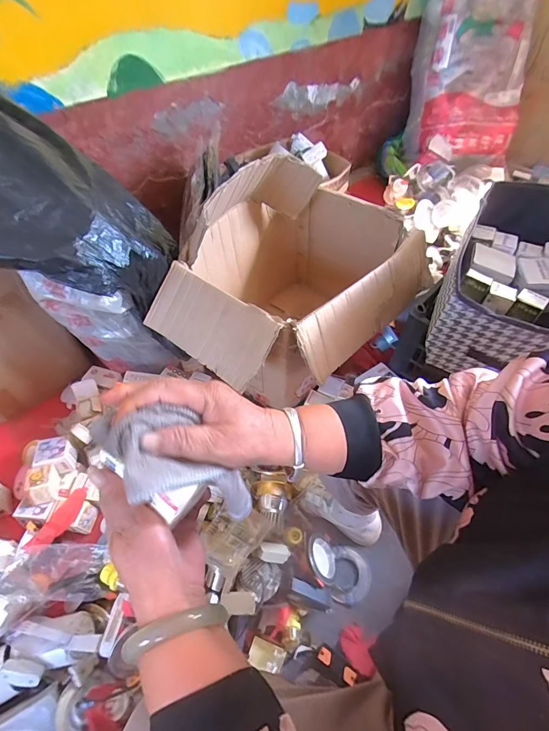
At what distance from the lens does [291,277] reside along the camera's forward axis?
4.113 feet

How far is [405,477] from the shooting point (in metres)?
0.328

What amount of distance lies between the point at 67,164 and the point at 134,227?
150 millimetres

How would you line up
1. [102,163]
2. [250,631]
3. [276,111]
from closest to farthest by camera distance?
[250,631]
[102,163]
[276,111]

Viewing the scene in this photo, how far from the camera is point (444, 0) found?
5.111 ft

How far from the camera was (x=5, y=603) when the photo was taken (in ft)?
1.960

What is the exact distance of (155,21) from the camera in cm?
135.3

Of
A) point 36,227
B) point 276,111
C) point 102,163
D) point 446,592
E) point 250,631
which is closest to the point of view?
point 446,592

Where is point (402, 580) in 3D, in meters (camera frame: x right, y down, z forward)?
(0.265, 0.447, 0.762)

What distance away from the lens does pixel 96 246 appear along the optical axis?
62.7 cm

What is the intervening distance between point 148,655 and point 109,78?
1235 millimetres

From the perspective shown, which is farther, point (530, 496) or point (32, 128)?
point (32, 128)

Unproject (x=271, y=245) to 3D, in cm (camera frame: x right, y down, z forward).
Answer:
(-0.9, -36.9, 112.5)

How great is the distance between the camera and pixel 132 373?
892mm

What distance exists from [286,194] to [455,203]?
643 millimetres

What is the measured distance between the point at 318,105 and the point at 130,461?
178.3cm

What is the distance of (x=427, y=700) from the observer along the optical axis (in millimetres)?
294

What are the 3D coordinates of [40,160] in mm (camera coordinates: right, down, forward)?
(-411, -360, 645)

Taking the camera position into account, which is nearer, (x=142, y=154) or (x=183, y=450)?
(x=183, y=450)

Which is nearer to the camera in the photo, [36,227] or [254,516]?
[36,227]

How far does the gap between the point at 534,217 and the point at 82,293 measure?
3.062 ft

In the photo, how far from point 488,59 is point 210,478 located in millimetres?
1997

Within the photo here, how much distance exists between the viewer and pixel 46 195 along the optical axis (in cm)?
62.1
